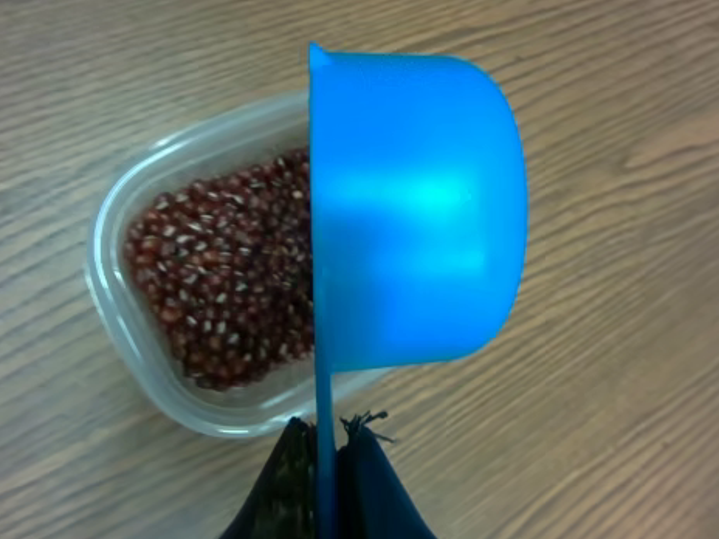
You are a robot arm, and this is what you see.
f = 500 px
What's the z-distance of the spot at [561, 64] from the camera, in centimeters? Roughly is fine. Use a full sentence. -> The estimated depth of the spot at [561, 64] from the camera is 34 cm.
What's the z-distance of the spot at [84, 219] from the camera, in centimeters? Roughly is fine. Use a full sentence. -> The estimated depth of the spot at [84, 219] from the camera is 23 cm.
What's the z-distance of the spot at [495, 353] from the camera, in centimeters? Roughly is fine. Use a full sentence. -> The estimated depth of the spot at [495, 353] from the camera is 31 cm.
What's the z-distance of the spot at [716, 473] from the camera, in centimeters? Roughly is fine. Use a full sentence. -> The estimated depth of the spot at [716, 473] from the camera is 36 cm.
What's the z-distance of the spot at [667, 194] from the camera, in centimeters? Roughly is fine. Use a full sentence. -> The estimated depth of the spot at [667, 194] from the camera is 36 cm.
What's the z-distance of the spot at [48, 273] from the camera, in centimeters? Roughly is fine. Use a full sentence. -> The estimated depth of the spot at [48, 273] from the camera is 23 cm.
